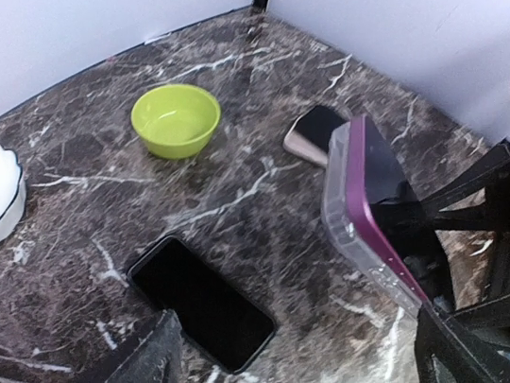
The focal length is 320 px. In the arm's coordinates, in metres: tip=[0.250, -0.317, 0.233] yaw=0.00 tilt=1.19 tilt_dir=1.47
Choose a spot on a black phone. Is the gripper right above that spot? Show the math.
Black phone: at (227, 326)
Spot straight below the gripper: (240, 377)
Error right in the image ≈ -0.016 m
Error up in the image ≈ 0.048 m
Image right, in the arm's axes = (cos(yaw), sin(yaw)) = (cos(0.00), sin(0.00)) = (1.000, 0.000)
Image up, in the arm's axes = (-sin(yaw), cos(yaw)) = (0.000, 1.000)
Move = error right × image right + error up × image up = -0.016 × (1.000, 0.000) + 0.048 × (0.000, 1.000) = (-0.016, 0.048) m
New position = tip + move = (0.250, -0.317) + (-0.016, 0.048) = (0.234, -0.269) m
Distance to move = √((-0.016)² + 0.048²) = 0.051 m
Lined up (within 0.02 m)? 0.051 ≥ 0.02, so no
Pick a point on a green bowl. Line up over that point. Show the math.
Green bowl: at (174, 117)
Spot straight below the gripper: (240, 377)
Error right in the image ≈ -0.122 m
Error up in the image ≈ 0.311 m
Image right, in the arm's axes = (cos(yaw), sin(yaw)) = (cos(0.00), sin(0.00)) = (1.000, 0.000)
Image up, in the arm's axes = (-sin(yaw), cos(yaw)) = (0.000, 1.000)
Move = error right × image right + error up × image up = -0.122 × (1.000, 0.000) + 0.311 × (0.000, 1.000) = (-0.122, 0.311) m
New position = tip + move = (0.250, -0.317) + (-0.122, 0.311) = (0.128, -0.006) m
Distance to move = √((-0.122)² + 0.311²) = 0.334 m
Already lined up (within 0.02 m)? 0.334 ≥ 0.02, so no
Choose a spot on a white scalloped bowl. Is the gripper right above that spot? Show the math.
White scalloped bowl: at (10, 182)
Spot straight below the gripper: (240, 377)
Error right in the image ≈ -0.305 m
Error up in the image ≈ 0.155 m
Image right, in the arm's axes = (cos(yaw), sin(yaw)) = (cos(0.00), sin(0.00)) = (1.000, 0.000)
Image up, in the arm's axes = (-sin(yaw), cos(yaw)) = (0.000, 1.000)
Move = error right × image right + error up × image up = -0.305 × (1.000, 0.000) + 0.155 × (0.000, 1.000) = (-0.305, 0.155) m
New position = tip + move = (0.250, -0.317) + (-0.305, 0.155) = (-0.055, -0.162) m
Distance to move = √((-0.305)² + 0.155²) = 0.342 m
Lined up (within 0.02 m)? 0.342 ≥ 0.02, so no
